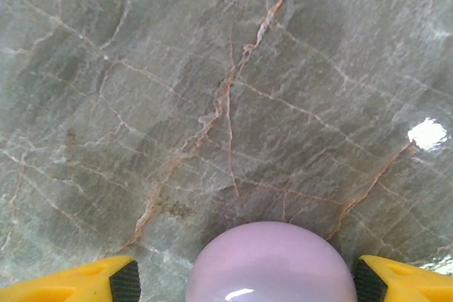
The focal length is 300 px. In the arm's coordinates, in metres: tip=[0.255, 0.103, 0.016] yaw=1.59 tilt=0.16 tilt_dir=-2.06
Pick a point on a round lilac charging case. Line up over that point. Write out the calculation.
Round lilac charging case: at (267, 281)
Where the gripper would land: (245, 268)
Error right in the picture ≈ 0.007 m
Error up in the picture ≈ 0.007 m, ignoring height (the point only appears below the landing spot because of the viewpoint)
Picture right, in the arm's axes = (cos(yaw), sin(yaw)) = (cos(1.59), sin(1.59)) = (-0.019, 1.000)
Picture up, in the arm's axes = (-sin(yaw), cos(yaw)) = (-1.000, -0.019)
Move = error right × picture right + error up × picture up = 0.007 × (-0.019, 1.000) + 0.007 × (-1.000, -0.019) = (-0.007, 0.007) m
New position = tip + move = (0.255, 0.103) + (-0.007, 0.007) = (0.248, 0.110) m
Length of the move = √((-0.007)² + 0.007²) = 0.010 m
Lined up before moving (within 0.02 m)? 0.010 < 0.02, so yes
